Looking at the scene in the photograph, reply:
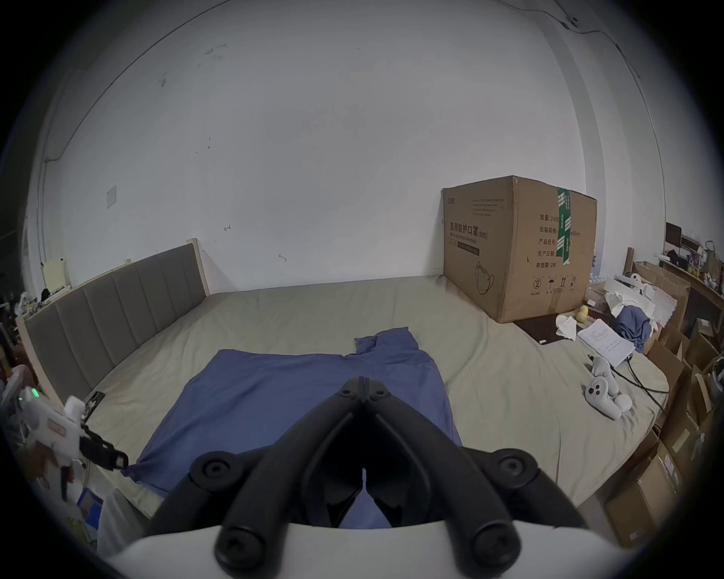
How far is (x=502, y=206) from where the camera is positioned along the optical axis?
0.56 metres

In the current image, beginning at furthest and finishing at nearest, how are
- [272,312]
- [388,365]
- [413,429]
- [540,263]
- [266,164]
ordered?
[266,164]
[272,312]
[540,263]
[388,365]
[413,429]

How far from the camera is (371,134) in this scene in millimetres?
936

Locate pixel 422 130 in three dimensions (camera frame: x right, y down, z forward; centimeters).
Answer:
(32.7, -86.4, 92.2)

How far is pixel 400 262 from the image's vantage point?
1.19 m

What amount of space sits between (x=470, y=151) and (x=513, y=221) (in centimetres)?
74.1

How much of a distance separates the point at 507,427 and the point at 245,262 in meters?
1.37

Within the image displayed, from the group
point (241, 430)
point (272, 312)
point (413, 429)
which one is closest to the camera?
point (413, 429)

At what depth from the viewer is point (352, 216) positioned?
1.10 meters

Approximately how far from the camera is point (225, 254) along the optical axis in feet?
3.71

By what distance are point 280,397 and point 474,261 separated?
33.04 inches

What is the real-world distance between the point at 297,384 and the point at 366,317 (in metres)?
0.37

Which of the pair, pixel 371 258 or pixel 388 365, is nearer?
pixel 388 365

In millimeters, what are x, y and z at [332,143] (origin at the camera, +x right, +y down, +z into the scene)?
(-151, -768, 951)

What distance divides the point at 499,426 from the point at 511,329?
40.1cm

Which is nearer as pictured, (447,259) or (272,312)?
(272,312)

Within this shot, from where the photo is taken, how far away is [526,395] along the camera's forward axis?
344 millimetres

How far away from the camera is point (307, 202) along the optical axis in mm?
1059

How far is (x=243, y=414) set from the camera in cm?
36.8

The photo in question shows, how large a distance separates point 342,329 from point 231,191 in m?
1.03

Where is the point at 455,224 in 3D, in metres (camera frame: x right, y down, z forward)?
(0.459, -0.320, 0.953)

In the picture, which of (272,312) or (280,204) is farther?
(280,204)

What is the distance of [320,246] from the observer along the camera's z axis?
1.15m
